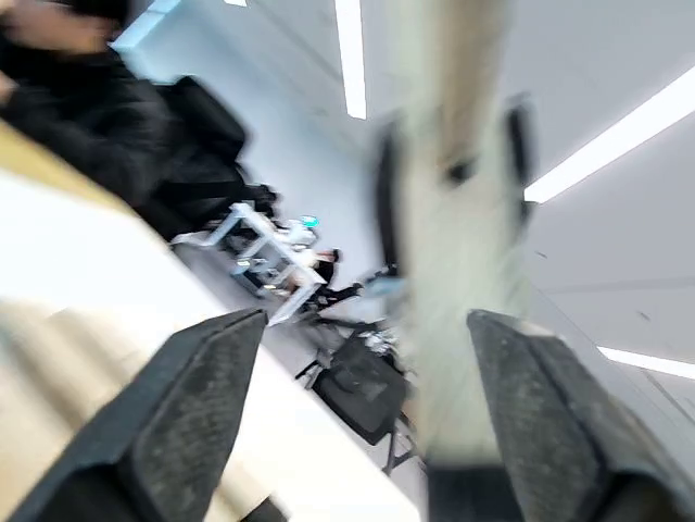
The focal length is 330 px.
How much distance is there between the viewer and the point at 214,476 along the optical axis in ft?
0.241

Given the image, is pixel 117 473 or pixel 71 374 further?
pixel 71 374

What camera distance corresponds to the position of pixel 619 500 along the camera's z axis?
0.162 ft

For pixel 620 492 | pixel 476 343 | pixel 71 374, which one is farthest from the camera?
pixel 71 374

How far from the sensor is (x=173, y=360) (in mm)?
65

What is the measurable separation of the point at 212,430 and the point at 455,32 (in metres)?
0.108

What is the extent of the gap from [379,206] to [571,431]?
9.1 centimetres

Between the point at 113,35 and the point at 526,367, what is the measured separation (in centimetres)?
115.8

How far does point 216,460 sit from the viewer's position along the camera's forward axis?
0.073 meters

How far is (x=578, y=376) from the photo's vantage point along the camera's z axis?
0.201 feet

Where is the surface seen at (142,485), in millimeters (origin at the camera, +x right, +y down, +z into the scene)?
(-35, 32, 53)

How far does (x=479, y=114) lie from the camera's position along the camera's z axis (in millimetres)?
98

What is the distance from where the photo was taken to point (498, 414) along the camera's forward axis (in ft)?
0.271

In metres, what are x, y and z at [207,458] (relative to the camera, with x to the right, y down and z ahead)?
(-0.032, 0.036, 0.070)

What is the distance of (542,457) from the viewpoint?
0.205 feet

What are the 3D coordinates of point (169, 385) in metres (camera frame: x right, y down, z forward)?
(-0.034, 0.018, 0.060)

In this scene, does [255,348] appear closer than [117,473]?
No

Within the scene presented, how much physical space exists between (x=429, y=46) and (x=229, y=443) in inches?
4.46

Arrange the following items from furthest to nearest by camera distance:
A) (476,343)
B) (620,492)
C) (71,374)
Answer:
(71,374), (476,343), (620,492)

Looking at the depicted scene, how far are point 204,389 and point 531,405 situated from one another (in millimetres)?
66

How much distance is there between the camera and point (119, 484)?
0.051 m

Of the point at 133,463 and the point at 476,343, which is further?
the point at 476,343

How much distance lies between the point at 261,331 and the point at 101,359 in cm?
24.3
